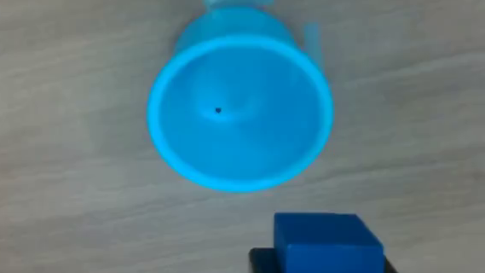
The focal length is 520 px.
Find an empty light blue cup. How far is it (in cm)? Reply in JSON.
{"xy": [239, 114], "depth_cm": 35.3}
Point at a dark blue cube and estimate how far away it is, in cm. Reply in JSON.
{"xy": [326, 253], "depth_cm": 13.3}
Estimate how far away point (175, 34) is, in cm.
33.6
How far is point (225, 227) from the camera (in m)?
0.413
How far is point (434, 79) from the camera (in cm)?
34.9
